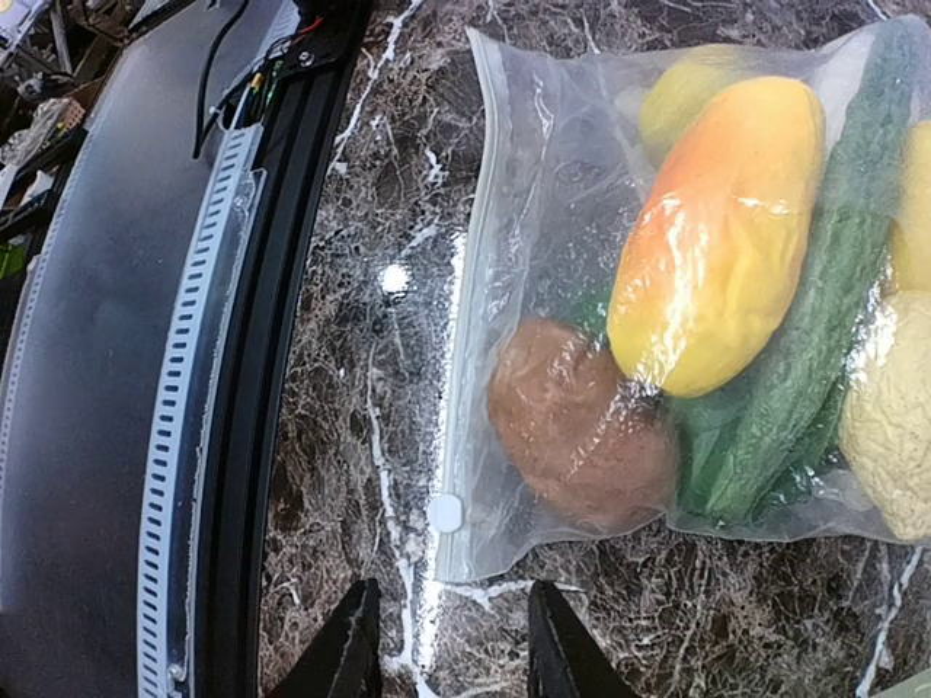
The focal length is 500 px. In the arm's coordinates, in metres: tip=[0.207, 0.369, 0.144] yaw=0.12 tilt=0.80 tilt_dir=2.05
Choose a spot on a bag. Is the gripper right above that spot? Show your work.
Bag: pixel (693, 326)
Going straight down, the gripper lands at: (551, 542)
Error right in the picture: about 0.058 m
Error up in the picture: about 0.068 m
Picture right, in the arm's axes = (cos(yaw), sin(yaw)) = (cos(0.12), sin(0.12)) = (0.993, 0.120)
Picture up, in the arm's axes = (-sin(yaw), cos(yaw)) = (-0.120, 0.993)
Move = error right * picture right + error up * picture up = 0.058 * (0.993, 0.120) + 0.068 * (-0.120, 0.993) = (0.049, 0.074) m
New position = tip + move = (0.207, 0.369) + (0.049, 0.074) = (0.256, 0.443) m
Length of the move = sqrt(0.049^2 + 0.074^2) = 0.089 m
Lined up (within 0.02 m)? 0.089 >= 0.02, so no
